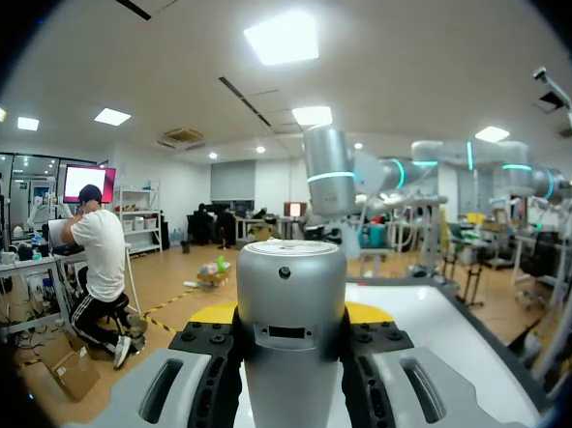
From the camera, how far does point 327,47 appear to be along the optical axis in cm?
149.9

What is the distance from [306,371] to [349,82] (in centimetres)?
277.0

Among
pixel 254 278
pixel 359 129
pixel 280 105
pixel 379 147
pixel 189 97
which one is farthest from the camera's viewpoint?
pixel 379 147

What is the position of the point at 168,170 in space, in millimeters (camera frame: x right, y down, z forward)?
(-3116, -1154, 4731)

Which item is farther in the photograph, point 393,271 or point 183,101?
point 393,271

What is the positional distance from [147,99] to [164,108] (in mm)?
385

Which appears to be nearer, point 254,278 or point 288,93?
point 254,278

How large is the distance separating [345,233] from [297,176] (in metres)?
4.915

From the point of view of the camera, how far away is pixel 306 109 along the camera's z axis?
2.933 metres

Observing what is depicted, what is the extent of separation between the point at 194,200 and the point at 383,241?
17.450 ft

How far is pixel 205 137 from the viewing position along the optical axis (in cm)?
404.6

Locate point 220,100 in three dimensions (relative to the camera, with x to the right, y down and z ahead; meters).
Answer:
(-0.978, -1.653, 2.566)

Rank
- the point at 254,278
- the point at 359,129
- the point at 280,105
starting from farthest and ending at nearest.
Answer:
the point at 359,129 > the point at 280,105 > the point at 254,278

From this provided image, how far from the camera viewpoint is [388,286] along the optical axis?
0.696 meters

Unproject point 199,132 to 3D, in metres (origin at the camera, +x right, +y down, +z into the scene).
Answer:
(-1.774, -1.659, 3.707)

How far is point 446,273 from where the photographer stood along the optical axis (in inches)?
90.23

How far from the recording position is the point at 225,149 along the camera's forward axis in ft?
15.531

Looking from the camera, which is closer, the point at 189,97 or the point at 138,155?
the point at 189,97

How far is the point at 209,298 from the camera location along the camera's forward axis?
7.161 feet

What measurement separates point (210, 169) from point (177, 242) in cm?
240.4

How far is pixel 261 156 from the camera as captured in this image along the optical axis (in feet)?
17.322

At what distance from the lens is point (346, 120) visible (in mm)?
3250

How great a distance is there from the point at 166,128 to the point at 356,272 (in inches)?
166.81
